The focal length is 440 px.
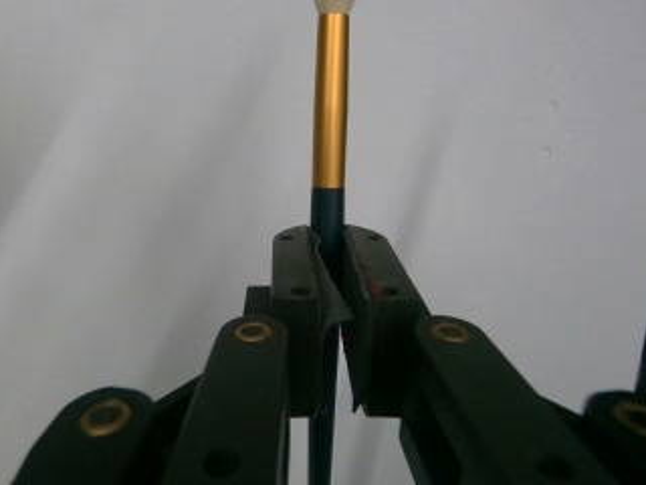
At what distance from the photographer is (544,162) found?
0.196 metres

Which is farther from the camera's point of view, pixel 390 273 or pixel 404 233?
pixel 404 233

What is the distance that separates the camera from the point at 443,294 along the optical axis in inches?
6.93

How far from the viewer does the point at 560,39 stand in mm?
212

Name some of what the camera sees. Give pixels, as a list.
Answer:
- brush (332, 112)

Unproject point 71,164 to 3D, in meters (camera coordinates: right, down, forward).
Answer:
(-0.101, -0.031, 0.167)

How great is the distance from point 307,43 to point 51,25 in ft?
0.368

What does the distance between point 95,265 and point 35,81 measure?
8.5 centimetres

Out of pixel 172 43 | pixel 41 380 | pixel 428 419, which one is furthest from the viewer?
pixel 172 43

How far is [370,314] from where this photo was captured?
0.261 ft

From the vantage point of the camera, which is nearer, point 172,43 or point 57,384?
point 57,384

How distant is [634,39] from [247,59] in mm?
181

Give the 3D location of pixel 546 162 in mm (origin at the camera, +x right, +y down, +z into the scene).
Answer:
(95, -34, 196)

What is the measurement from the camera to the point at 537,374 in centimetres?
17.4

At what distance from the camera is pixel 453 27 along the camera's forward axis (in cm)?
20.6

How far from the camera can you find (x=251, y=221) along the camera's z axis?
0.565ft

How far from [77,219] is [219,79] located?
0.082 meters

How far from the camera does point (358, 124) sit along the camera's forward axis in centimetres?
18.8
